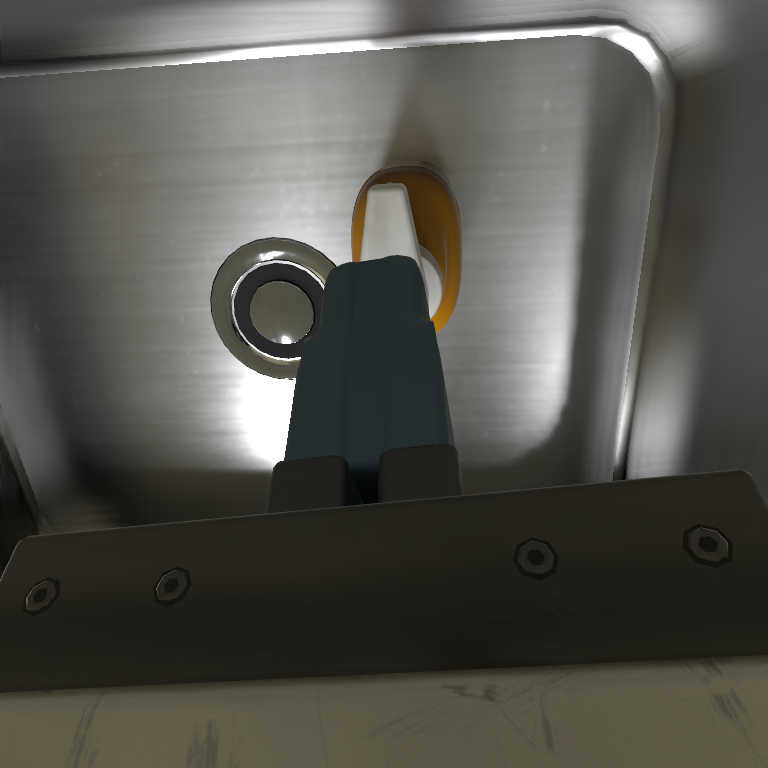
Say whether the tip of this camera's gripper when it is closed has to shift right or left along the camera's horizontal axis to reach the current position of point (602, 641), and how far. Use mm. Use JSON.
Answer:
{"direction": "right", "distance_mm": 21}

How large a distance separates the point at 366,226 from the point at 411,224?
1.3 cm

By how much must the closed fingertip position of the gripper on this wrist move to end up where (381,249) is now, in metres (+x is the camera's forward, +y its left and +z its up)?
(0.028, 0.001, 0.024)

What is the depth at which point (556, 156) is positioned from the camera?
0.294 metres

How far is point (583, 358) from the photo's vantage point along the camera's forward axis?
1.111ft

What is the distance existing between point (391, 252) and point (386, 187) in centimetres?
1.8

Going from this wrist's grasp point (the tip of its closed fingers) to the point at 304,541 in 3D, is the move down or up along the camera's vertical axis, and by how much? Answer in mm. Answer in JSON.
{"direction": "down", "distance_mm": 34}

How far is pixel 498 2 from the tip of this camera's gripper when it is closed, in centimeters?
18.9

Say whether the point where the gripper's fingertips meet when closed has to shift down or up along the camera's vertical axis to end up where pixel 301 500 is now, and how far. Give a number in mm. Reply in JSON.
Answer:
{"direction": "down", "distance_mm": 31}

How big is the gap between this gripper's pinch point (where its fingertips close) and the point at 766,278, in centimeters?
17.5

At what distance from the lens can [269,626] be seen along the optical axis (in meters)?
0.061

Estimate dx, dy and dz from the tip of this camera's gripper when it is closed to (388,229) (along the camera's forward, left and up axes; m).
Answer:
(0.025, -0.001, 0.029)

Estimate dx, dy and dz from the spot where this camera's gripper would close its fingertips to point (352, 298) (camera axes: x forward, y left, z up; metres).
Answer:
(-0.023, 0.007, 0.002)

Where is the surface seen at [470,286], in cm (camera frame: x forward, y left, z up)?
(32.7, -5.1, 5.8)

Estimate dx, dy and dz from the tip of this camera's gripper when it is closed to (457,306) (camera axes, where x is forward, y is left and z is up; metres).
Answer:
(0.202, -0.044, 0.032)

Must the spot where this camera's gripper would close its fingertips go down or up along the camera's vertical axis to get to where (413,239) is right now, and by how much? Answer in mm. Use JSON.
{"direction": "up", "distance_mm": 27}

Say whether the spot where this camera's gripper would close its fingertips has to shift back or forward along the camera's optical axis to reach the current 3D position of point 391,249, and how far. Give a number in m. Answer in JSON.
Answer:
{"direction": "forward", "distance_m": 0.028}

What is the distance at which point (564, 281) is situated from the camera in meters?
0.321

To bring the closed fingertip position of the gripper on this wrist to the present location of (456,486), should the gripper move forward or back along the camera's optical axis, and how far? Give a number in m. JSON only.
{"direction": "back", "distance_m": 0.055}

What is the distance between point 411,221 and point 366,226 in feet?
0.042
